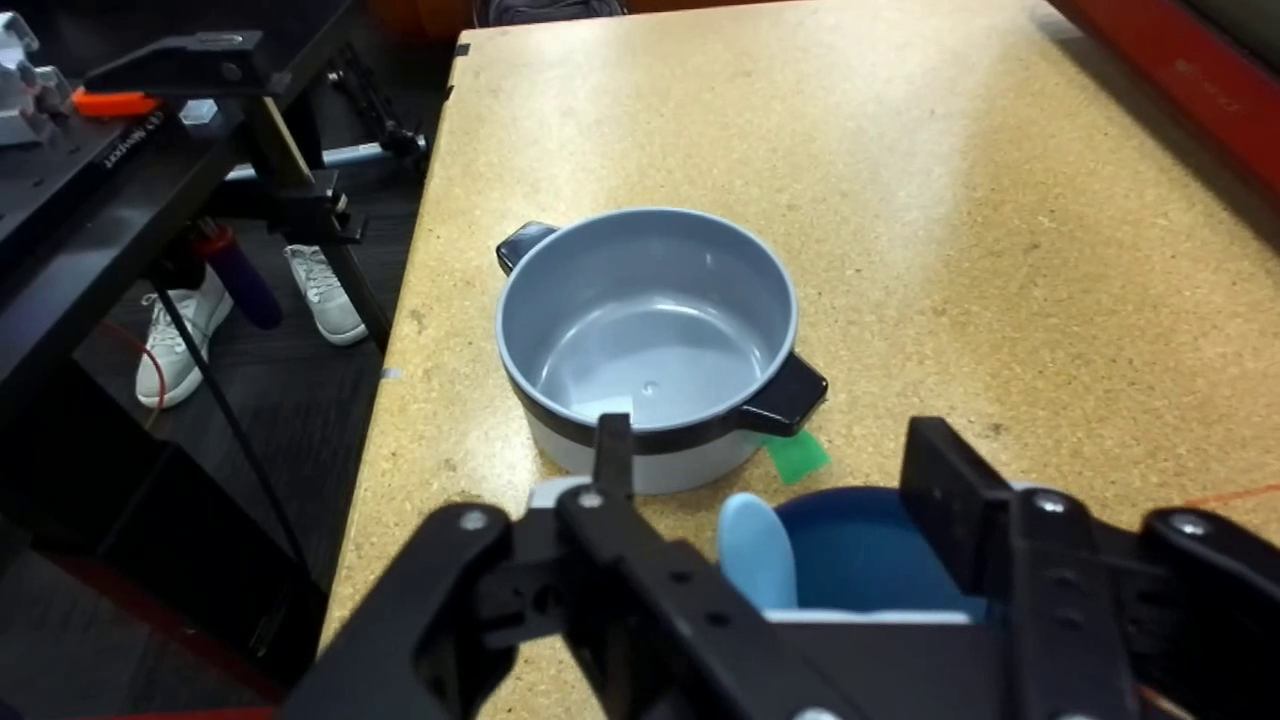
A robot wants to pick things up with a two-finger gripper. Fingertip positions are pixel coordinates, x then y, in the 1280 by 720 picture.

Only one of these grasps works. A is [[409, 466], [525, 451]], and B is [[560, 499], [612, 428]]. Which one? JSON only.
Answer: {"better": "B", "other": "finger_hits_object"}

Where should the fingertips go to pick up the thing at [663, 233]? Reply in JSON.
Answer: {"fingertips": [[467, 390], [569, 372]]}

